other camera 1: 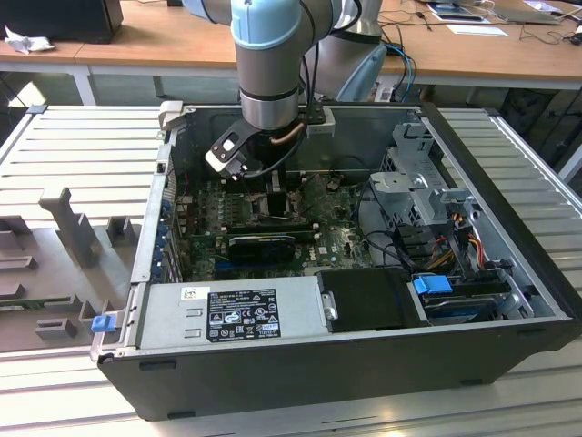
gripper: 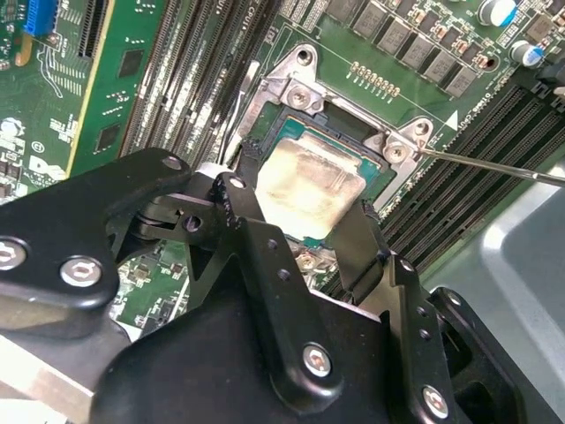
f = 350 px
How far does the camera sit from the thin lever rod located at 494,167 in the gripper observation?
109 mm.
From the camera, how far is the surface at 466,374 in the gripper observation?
94 mm.
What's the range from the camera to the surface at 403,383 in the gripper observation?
68 mm.
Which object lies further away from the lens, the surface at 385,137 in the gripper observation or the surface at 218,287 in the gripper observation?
The surface at 385,137 in the gripper observation.
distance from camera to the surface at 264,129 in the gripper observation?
143 mm.
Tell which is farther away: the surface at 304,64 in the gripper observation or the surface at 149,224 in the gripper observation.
The surface at 304,64 in the gripper observation.
